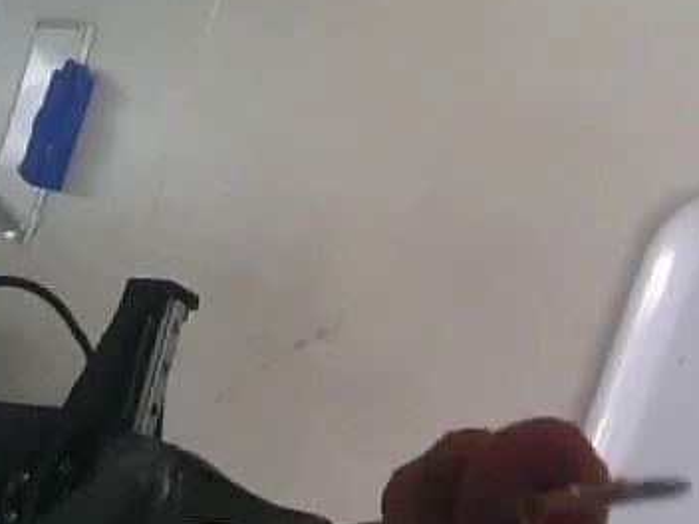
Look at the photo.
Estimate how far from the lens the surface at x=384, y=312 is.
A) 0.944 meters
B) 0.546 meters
B
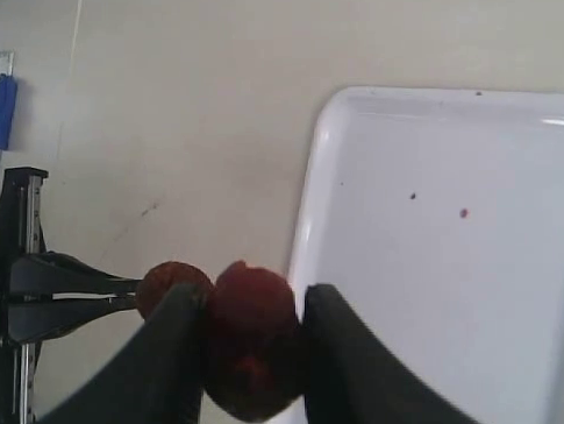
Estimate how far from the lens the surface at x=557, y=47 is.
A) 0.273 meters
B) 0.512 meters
A
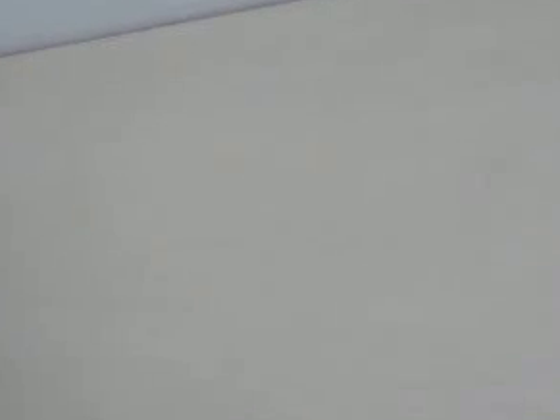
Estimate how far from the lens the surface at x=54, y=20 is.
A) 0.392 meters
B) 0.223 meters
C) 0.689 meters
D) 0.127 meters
A
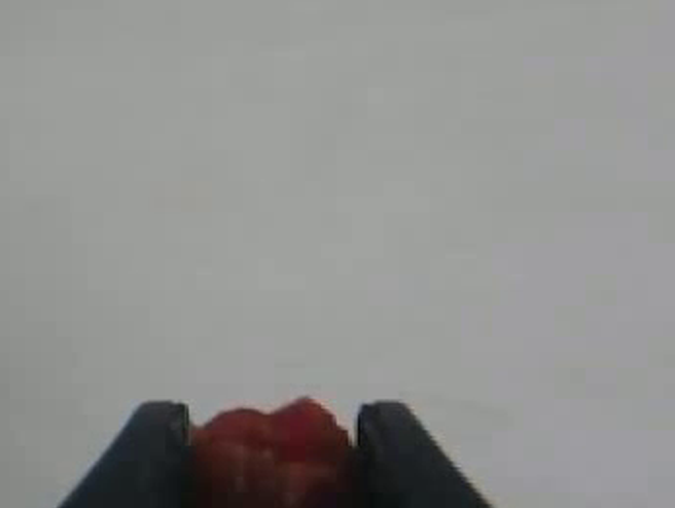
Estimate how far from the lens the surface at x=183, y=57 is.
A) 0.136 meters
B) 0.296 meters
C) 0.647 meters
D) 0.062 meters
B
